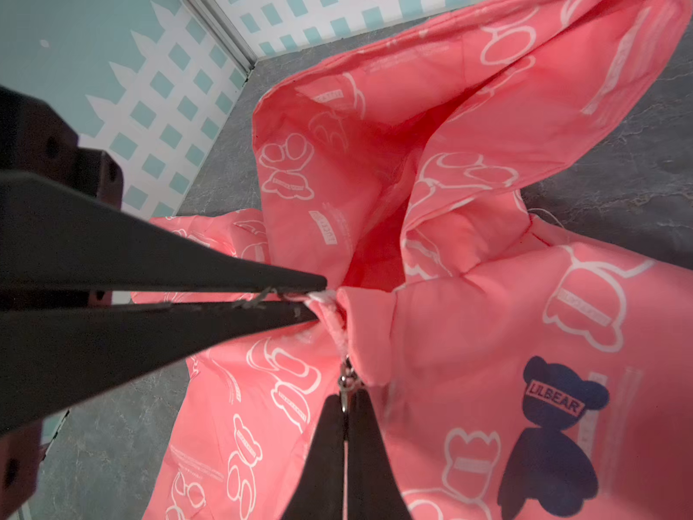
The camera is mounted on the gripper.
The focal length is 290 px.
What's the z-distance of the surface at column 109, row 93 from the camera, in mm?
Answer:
446 mm
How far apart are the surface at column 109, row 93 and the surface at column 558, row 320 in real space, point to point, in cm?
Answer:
63 cm
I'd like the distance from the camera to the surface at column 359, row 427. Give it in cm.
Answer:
8 cm
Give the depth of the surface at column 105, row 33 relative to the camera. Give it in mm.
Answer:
430 mm
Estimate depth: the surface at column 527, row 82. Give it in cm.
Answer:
18 cm
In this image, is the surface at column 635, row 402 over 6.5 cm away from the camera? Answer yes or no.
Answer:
yes
